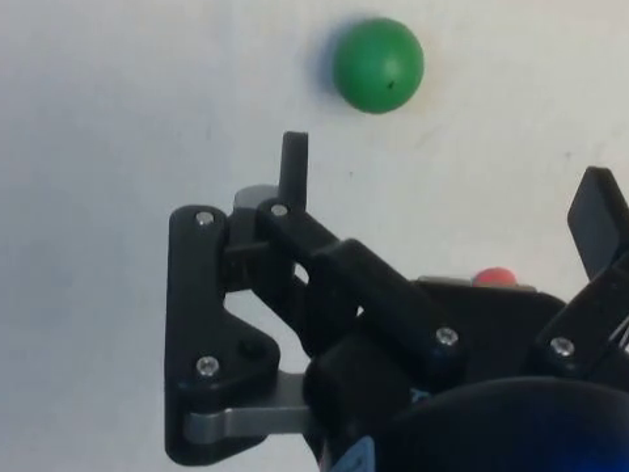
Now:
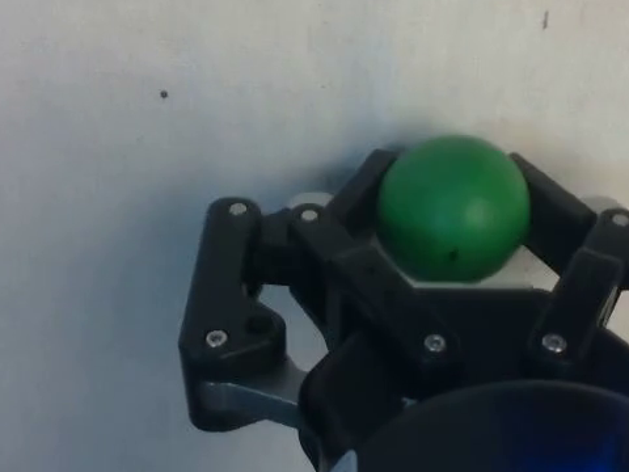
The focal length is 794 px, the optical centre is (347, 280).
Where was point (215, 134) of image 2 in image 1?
[230, 12]
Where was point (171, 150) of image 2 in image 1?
[199, 18]
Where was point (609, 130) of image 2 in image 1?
[477, 54]
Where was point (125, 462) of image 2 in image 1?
[120, 254]
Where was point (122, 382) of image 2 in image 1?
[132, 188]
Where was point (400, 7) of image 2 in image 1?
out of view
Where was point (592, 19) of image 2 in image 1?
out of view
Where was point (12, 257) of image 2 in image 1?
[78, 78]
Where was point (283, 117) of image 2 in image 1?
[275, 8]
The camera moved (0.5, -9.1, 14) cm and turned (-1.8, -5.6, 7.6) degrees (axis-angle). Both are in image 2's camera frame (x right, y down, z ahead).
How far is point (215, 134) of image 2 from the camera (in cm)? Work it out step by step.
Same point in image 1: (230, 12)
Lens distortion: small
With the camera's turn undone = (230, 12) rotated by (1.8, 5.6, -7.6) degrees = (271, 0)
Shift in y = 0 - 134 = -134 px
Pixels from centre = 0 - 280 = -280 px
Depth = (focal length * move down - pixels from centre * move ahead) / shift = (794 * (-9.1) - (-280) * 14) / (-134) = (-7225.4 - (-3920)) / (-134) = -3305.4 / (-134) = 24.7 cm
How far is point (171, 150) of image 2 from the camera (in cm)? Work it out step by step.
Same point in image 1: (199, 18)
Lens distortion: small
With the camera's turn undone = (199, 18) rotated by (1.8, 5.6, -7.6) degrees = (242, 11)
Shift in y = 11 - 150 = -139 px
Pixels from centre = 11 - 280 = -269 px
Depth = (focal length * move down - pixels from centre * move ahead) / shift = (794 * (-9.1) - (-269) * 14) / (-139) = (-7225.4 - (-3766)) / (-139) = -3459.4 / (-139) = 24.9 cm
